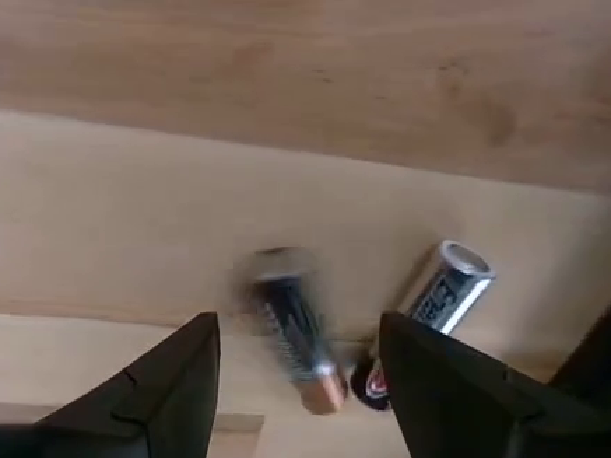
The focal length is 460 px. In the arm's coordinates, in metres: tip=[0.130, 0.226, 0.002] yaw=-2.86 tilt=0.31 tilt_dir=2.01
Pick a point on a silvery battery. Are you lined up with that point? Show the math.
Silvery battery: at (456, 278)
Where the gripper would land: (305, 307)
Gap right in the image ≈ 0.035 m
Gap up in the image ≈ 0.011 m
Image right, in the arm's axes = (cos(yaw), sin(yaw)) = (cos(-2.86), sin(-2.86)) = (-0.961, -0.278)
Image up, in the arm's axes = (-sin(yaw), cos(yaw)) = (0.278, -0.961)
Move = gap right × image right + gap up × image up = 0.035 × (-0.961, -0.278) + 0.011 × (0.278, -0.961) = (-0.031, -0.020) m
Target = tip + move = (0.130, 0.226) + (-0.031, -0.020) = (0.099, 0.206) m
Distance to move = √((-0.031)² + (-0.020)²) = 0.037 m
Lined up (within 0.02 m)? 0.037 ≥ 0.02, so no
